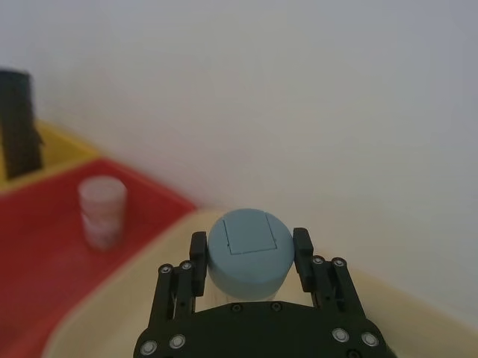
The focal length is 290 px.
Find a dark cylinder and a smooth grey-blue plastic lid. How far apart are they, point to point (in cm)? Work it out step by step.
Dark cylinder: at (20, 139), depth ≈ 38.4 cm
Smooth grey-blue plastic lid: at (249, 245), depth ≈ 15.8 cm
Gap across the image ≈ 30.8 cm
Depth gap = 38.4 - 15.8 = 22.6 cm
Straight-line distance = √(gap across the image² + depth gap²) = √(30.8² + 22.6²) = 38.2 cm
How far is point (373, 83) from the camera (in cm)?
25.0
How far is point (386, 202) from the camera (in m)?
0.286
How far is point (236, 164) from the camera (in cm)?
35.3
